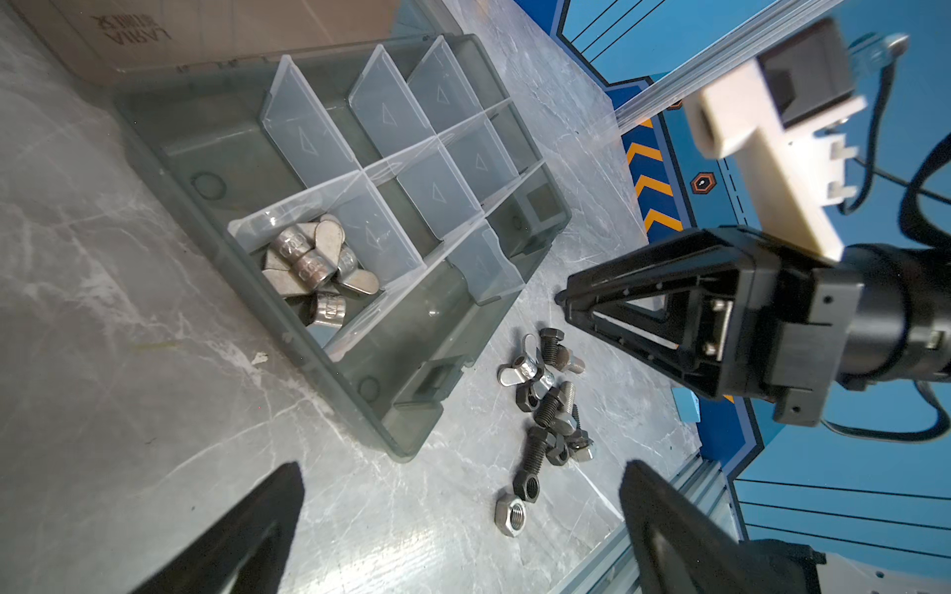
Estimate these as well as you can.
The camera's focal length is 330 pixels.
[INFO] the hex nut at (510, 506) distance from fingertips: 197 mm
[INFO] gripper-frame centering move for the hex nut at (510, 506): 38 mm to the right / 166 mm down
